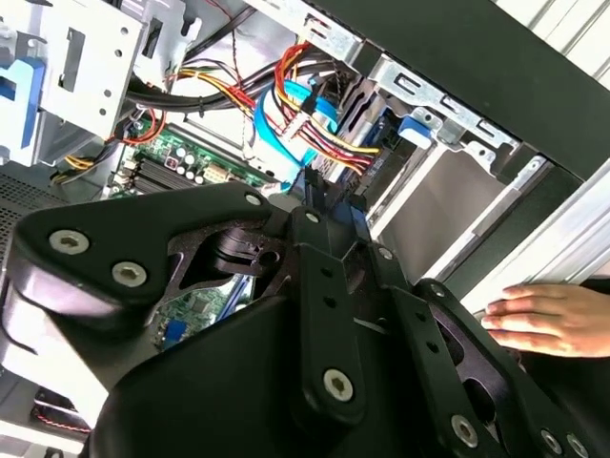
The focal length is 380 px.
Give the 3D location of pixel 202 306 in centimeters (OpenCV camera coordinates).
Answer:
(-12.0, 9.5, 44.8)

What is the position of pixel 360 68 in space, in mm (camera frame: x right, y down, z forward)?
(25, -70, 166)

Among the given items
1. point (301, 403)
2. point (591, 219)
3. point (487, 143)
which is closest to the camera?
point (301, 403)

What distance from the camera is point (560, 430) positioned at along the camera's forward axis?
0.083 meters

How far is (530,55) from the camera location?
0.515 ft

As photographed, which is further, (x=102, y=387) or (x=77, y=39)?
(x=77, y=39)

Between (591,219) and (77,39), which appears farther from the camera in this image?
(591,219)

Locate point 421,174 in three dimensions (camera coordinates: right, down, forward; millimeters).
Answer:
(65, -29, 206)

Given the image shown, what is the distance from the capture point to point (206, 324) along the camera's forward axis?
18.25 inches

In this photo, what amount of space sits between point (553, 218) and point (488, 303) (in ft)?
0.412

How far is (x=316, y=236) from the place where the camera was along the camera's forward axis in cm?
11.3

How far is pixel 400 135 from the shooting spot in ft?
0.617

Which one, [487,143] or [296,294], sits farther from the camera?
[487,143]

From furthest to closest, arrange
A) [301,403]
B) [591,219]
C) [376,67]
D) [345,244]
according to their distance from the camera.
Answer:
[591,219] → [376,67] → [345,244] → [301,403]

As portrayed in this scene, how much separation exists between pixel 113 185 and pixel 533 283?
18.50 inches

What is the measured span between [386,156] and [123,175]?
0.253 metres

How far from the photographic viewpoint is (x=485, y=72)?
16.1cm

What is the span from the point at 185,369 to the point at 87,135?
233 mm

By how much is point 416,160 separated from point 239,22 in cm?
19.1

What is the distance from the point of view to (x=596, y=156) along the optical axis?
0.585ft

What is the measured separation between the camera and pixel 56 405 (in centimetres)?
32.7

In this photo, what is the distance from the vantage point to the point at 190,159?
1.124ft

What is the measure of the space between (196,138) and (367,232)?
255mm
